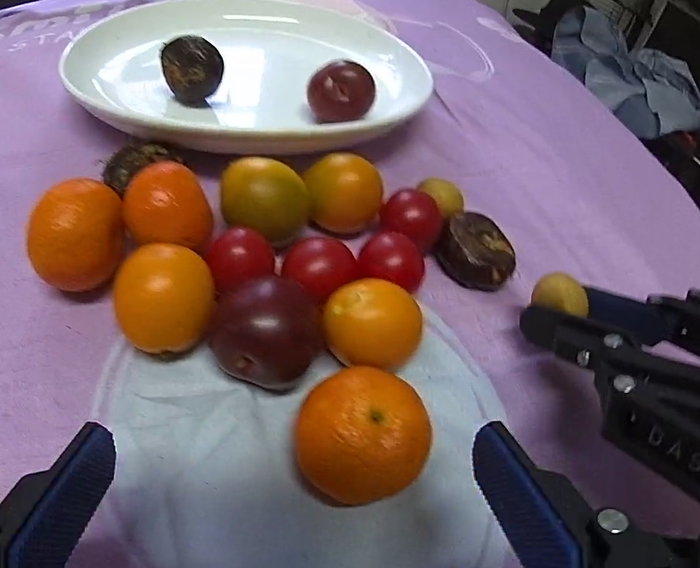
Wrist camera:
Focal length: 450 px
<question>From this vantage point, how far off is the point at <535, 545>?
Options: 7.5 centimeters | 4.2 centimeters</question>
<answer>7.5 centimeters</answer>
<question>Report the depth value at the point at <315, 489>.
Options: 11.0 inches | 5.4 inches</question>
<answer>5.4 inches</answer>
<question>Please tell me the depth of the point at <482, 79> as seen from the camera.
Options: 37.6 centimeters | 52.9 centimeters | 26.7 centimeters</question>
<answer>37.6 centimeters</answer>
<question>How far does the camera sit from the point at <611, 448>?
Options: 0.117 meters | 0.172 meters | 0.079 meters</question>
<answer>0.172 meters</answer>
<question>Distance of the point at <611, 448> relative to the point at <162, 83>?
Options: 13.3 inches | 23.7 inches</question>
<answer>13.3 inches</answer>
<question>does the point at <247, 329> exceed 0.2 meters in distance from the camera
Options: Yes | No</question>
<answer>No</answer>
